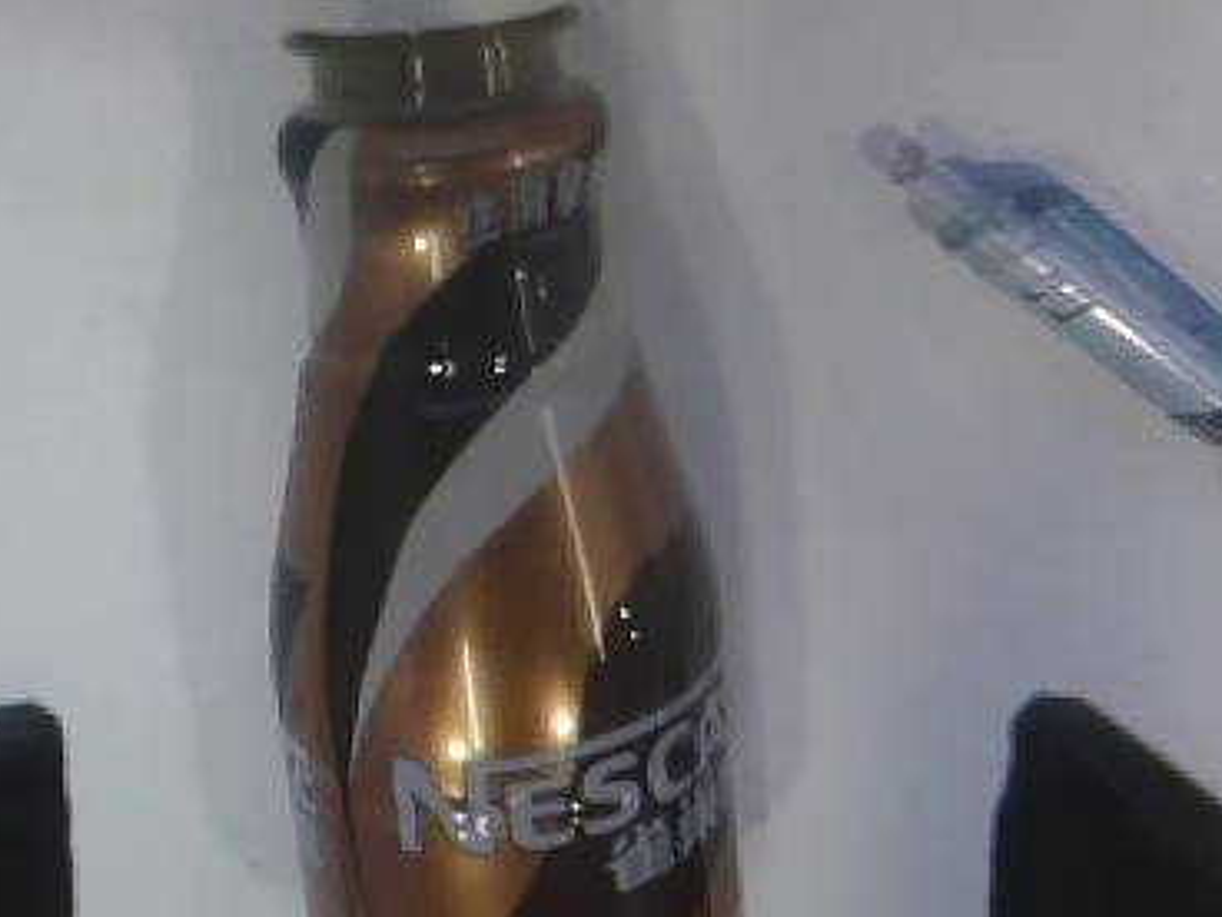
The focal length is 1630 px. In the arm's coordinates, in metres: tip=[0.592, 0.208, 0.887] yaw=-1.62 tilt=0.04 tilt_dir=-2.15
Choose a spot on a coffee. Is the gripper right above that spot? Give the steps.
Coffee: at (496, 706)
Spot straight below the gripper: (511, 464)
Offset right in the image ≈ -0.002 m
Offset up in the image ≈ -0.027 m
Image right, in the arm's axes = (cos(yaw), sin(yaw)) = (cos(-1.62), sin(-1.62)) = (-0.049, -0.999)
Image up, in the arm's axes = (-sin(yaw), cos(yaw)) = (0.999, -0.049)
Move = offset right × image right + offset up × image up = -0.002 × (-0.049, -0.999) + (-0.027) × (0.999, -0.049) = (-0.027, 0.003) m
Target = tip + move = (0.592, 0.208) + (-0.027, 0.003) = (0.565, 0.211) m
Distance to move = √((-0.027)² + 0.003²) = 0.027 m
Lined up (within 0.02 m)? 0.027 ≥ 0.02, so no
